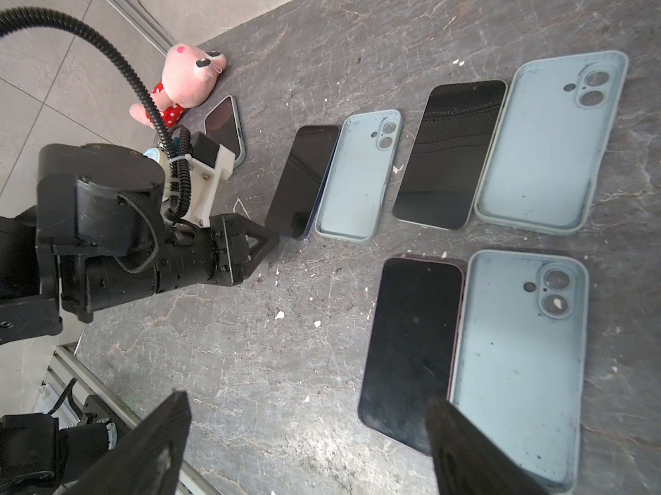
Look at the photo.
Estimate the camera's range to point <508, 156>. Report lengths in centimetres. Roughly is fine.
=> Its depth is about 27 cm.
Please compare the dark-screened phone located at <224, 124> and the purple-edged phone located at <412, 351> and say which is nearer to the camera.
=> The purple-edged phone is in front.
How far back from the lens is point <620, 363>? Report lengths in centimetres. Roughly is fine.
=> Somewhere near 20 cm.
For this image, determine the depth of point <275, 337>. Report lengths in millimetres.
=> It's roughly 324 mm from the lens.
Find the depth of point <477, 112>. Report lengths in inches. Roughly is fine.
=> Estimated at 11 in.
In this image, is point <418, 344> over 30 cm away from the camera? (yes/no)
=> no
